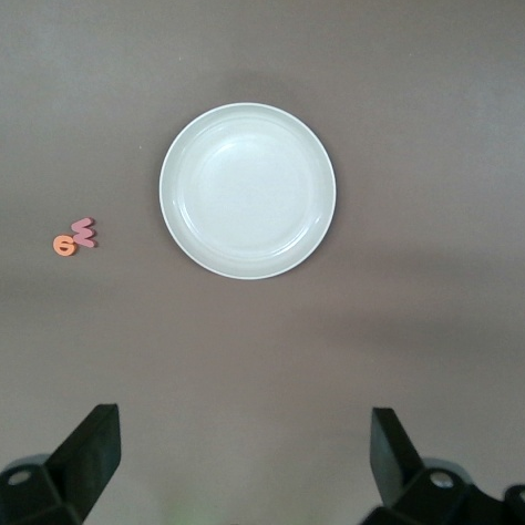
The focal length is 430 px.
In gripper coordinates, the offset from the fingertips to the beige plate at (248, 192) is 20 millimeters to the left, 100 millimeters up and 353 millimeters forward.
